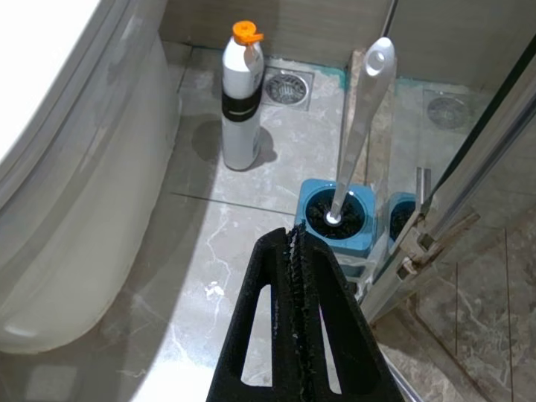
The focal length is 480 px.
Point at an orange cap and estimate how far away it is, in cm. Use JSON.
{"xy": [245, 28], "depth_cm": 62.0}
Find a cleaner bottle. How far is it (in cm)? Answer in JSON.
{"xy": [242, 83], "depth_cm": 67.6}
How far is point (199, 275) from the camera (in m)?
0.77
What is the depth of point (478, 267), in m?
0.76
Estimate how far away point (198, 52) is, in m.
0.96
